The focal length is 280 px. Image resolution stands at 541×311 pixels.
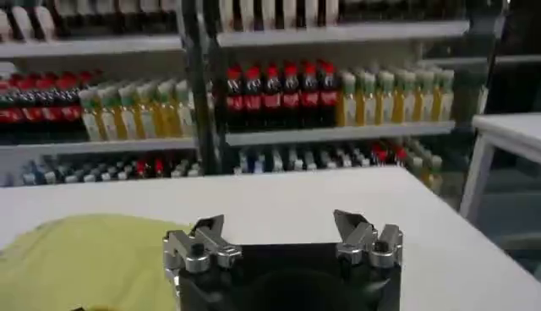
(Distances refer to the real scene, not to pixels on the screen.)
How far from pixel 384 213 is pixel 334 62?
1016mm

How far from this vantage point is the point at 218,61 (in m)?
1.001

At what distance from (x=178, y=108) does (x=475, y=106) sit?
1070 millimetres

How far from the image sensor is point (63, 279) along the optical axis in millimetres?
331

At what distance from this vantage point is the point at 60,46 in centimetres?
96.0

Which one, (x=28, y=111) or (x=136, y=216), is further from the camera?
(x=28, y=111)

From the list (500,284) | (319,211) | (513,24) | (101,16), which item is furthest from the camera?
(513,24)

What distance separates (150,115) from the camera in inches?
41.49

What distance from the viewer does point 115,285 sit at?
31.9 cm

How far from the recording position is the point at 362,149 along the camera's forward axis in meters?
1.256

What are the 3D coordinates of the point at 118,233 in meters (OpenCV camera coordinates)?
(-0.230, 0.107, 0.411)

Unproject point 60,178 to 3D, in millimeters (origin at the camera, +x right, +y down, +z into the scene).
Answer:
(-881, 73, 1143)

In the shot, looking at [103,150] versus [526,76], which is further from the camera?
[526,76]

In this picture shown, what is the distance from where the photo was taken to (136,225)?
430mm

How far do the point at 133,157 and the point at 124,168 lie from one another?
97 mm

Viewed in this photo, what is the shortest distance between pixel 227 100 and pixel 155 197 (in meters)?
0.601

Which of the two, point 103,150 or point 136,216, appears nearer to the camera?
point 136,216

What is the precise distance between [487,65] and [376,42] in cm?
48.9

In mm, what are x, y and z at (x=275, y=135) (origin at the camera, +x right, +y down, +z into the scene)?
(8, -96, 1062)

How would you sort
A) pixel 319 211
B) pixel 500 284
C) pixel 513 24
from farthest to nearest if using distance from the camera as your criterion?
1. pixel 513 24
2. pixel 319 211
3. pixel 500 284

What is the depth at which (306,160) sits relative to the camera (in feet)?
3.869

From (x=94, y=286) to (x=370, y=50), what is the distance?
1.344m

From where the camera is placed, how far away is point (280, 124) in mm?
1094
